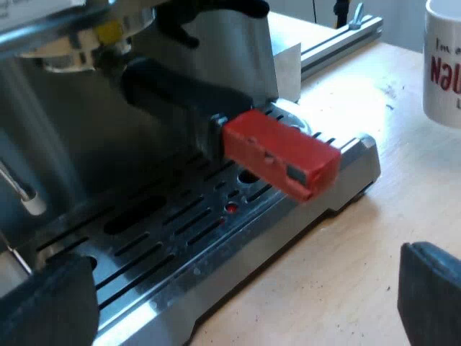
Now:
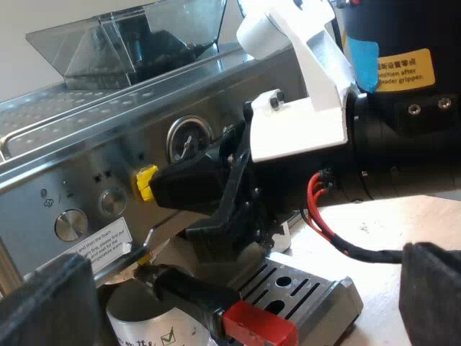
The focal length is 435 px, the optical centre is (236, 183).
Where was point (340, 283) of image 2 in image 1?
[361, 141]
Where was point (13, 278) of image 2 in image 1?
out of view
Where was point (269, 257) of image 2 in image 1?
[275, 103]
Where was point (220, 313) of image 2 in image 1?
[219, 122]
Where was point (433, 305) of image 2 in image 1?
on the gripper
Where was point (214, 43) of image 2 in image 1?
out of view
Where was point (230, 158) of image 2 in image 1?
out of view
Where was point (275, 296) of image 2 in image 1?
hidden
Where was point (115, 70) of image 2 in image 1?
out of view
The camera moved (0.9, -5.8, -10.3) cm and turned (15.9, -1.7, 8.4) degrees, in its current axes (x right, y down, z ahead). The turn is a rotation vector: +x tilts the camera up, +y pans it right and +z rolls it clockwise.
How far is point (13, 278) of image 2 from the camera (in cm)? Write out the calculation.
In image 1: out of view, so can't triangulate
Estimated depth ≈ 24.6 cm
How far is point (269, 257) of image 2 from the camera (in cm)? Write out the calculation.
In image 1: (275, 103)
Lens distortion: small
Without the rotation = (275, 103) rotated by (-15.9, 1.7, -8.4) degrees = (284, 219)
Parallax in y = 219 − 257 = -38 px
Pixels from centre = 219 − 183 = 36 px
Depth = (focal length × move down − pixels from centre × move ahead) ÷ parallax = (435 × (-5.8) − 36 × (-10.3)) ÷ (-38) = (-2523 − (-370.8)) ÷ (-38) = -2152.2 ÷ (-38) = 56.6 cm
